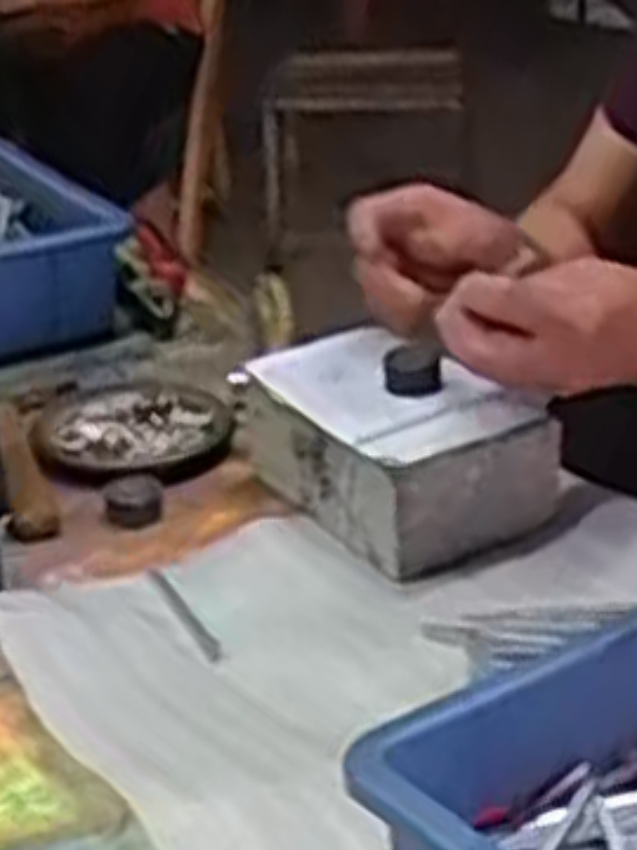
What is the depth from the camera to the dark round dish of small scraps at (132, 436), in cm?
97.4
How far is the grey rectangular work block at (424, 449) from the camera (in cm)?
87.5
